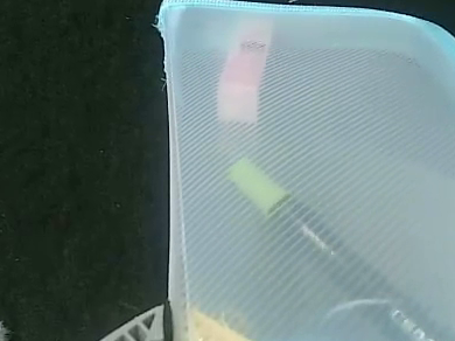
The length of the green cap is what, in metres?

0.025

